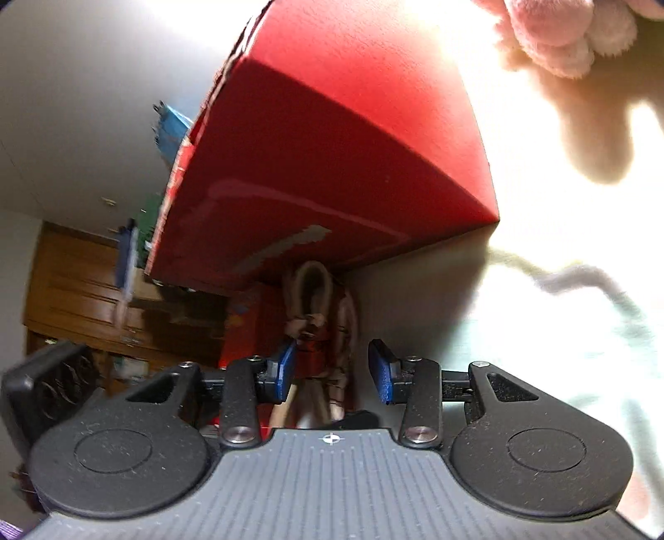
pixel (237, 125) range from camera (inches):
3.6
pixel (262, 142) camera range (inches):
3.9
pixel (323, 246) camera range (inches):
7.2
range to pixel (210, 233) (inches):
6.5
